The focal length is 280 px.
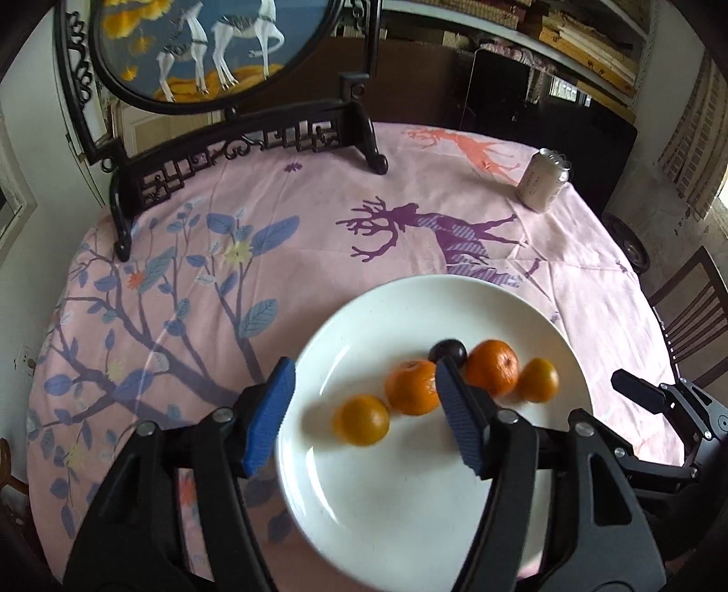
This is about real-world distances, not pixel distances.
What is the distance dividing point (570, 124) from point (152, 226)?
2235 millimetres

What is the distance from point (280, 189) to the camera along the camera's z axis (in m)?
0.335

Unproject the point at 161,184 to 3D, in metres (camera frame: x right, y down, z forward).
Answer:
(-0.278, -0.142, 0.289)

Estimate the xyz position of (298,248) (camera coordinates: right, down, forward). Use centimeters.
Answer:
(-6.6, -4.0, 27.5)

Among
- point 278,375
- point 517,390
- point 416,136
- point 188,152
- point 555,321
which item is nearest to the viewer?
point 278,375

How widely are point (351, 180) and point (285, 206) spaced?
3.92 inches

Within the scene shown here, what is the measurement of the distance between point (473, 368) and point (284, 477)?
14.7 centimetres

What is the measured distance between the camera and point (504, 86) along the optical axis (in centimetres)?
176.8

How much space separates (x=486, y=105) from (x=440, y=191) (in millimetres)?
2469

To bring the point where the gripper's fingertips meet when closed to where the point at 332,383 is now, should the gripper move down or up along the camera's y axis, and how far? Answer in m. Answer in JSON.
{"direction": "down", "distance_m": 0.033}

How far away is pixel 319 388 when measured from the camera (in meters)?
0.185

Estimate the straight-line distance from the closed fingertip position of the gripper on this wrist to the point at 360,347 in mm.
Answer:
77

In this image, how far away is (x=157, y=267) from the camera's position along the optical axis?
0.834 ft

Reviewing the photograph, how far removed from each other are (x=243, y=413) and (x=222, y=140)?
13.67 inches

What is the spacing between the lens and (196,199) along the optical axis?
1.030 ft

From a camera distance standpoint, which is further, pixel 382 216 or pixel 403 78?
pixel 403 78

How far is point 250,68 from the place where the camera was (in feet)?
0.779

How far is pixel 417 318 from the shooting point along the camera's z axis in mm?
224

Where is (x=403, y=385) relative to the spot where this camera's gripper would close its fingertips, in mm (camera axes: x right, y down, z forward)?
(26, 29, 45)

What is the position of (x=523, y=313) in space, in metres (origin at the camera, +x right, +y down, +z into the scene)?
(0.144, 0.022, 0.222)

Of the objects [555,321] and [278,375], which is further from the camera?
[555,321]

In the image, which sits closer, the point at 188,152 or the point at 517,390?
the point at 517,390

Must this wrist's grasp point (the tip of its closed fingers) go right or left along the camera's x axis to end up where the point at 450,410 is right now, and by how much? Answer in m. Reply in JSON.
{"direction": "right", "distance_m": 0.034}

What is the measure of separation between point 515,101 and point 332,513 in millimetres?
2737

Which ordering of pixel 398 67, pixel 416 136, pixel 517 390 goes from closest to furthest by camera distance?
1. pixel 517 390
2. pixel 416 136
3. pixel 398 67

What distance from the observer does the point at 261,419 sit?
8.0 centimetres

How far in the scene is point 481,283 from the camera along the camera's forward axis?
23.0 centimetres
